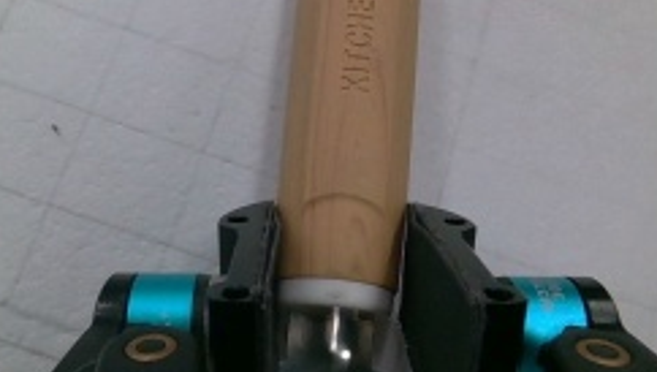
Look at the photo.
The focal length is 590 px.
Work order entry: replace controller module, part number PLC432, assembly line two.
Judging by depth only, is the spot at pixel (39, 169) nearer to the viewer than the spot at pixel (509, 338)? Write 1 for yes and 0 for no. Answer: 0
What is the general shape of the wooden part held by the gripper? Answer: A long, rounded rod
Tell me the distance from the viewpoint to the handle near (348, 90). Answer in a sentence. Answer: I'd estimate 91mm.
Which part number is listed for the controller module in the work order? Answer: The part number listed for the controller module is PLC432.
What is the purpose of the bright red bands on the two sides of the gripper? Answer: The bands on the gripper are not red; they are a bright turquoise blue, and their purpose is not evident from the photo.
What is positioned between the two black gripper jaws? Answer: A wooden handle with a metal end
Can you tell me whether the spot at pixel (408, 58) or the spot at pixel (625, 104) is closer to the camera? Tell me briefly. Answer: The spot at pixel (408, 58), it seems.
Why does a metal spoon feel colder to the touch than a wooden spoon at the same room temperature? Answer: Metal conducts heat away from the skin more quickly than wood does.
